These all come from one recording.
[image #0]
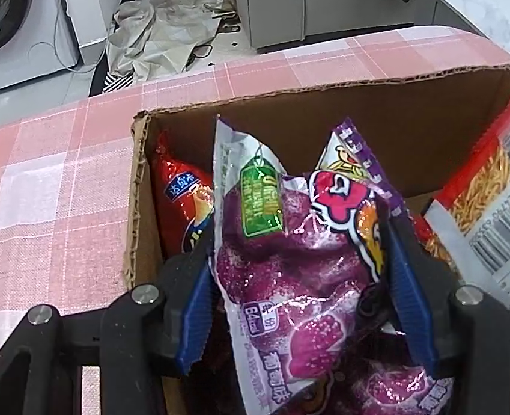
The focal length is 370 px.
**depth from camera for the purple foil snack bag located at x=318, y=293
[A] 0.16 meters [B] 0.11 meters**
B

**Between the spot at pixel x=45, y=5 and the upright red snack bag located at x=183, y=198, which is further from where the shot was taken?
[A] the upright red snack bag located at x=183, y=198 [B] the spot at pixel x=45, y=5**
B

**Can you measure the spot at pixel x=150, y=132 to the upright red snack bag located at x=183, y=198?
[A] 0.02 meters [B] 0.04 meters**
B

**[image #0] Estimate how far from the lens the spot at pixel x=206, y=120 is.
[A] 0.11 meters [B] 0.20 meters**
B

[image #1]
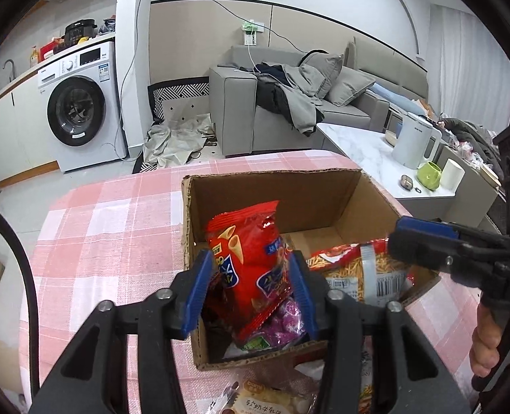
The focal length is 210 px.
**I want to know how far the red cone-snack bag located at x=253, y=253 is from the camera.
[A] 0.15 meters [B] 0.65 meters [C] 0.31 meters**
A

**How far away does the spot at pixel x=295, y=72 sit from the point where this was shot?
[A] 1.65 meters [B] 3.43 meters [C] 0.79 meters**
A

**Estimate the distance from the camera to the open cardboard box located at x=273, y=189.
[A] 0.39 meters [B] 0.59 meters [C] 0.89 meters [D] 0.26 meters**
D

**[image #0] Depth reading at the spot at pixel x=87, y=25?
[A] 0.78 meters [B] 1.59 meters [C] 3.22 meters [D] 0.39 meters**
B

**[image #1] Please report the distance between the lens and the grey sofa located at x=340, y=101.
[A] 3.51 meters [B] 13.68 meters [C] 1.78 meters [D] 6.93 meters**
C

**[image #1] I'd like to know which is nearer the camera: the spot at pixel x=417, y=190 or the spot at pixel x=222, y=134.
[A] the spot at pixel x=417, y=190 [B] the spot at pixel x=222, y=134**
A

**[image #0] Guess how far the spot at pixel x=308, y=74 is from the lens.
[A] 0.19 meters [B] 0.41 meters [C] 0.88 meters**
B

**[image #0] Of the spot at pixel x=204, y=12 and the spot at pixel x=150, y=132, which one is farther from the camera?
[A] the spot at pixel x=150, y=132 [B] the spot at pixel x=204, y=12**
B

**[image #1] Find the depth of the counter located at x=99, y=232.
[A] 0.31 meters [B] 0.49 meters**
A

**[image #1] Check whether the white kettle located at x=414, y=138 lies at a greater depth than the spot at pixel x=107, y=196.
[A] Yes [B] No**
A

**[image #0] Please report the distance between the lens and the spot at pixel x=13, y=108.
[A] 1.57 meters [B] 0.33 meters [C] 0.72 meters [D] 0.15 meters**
A

